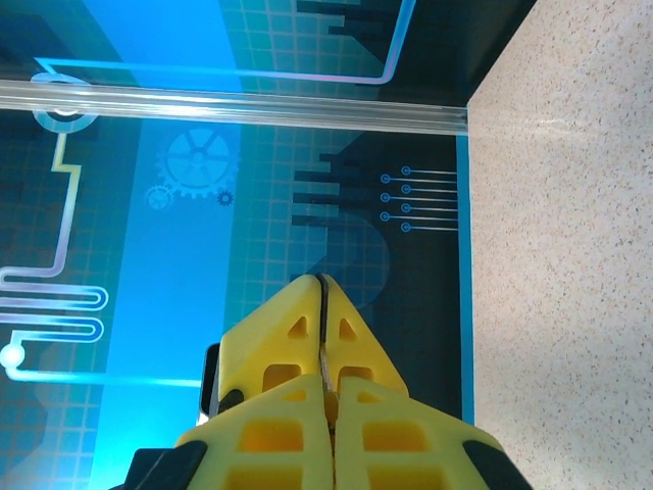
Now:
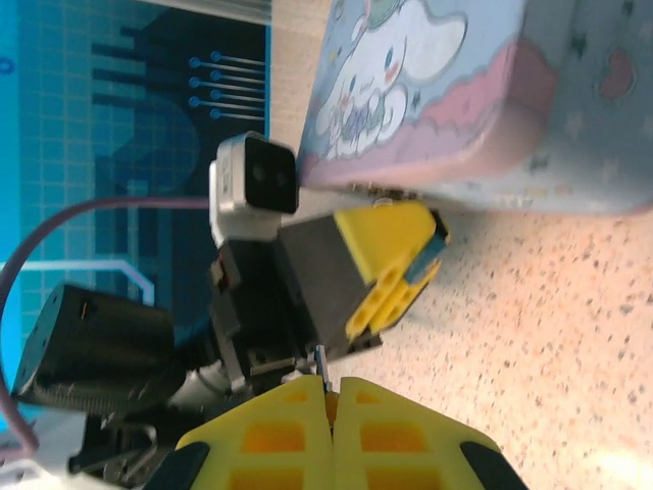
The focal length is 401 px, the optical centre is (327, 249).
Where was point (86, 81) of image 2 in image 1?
[287, 205]
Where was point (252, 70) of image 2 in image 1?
[443, 181]
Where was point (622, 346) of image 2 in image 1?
out of view
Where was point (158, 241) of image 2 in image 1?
hidden
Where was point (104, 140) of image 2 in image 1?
[299, 259]
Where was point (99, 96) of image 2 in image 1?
[297, 218]
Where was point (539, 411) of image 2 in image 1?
out of view
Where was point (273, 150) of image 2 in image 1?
moved
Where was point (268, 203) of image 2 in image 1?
out of view
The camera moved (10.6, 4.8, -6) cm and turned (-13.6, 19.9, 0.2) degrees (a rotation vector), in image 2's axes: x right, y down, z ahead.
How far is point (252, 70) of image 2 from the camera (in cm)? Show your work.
Same point in image 1: (443, 181)
Lens distortion: small
Without the rotation = (443, 181) rotated by (13.6, -19.9, -0.2) degrees = (303, 81)
Shift in x = 303 − 252 = 51 px
Pixels from centre = 303 − 327 = -24 px
Depth = (focal length × move right − pixels from centre × move ahead) / shift = (401 × 10.6 − (-24) × (-6)) / 51 = (4250.6 − 144) / 51 = 4106.6 / 51 = 80.5 cm
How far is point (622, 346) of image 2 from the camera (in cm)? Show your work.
Same point in image 1: out of view, so can't triangulate
Depth ≈ 15.8 cm
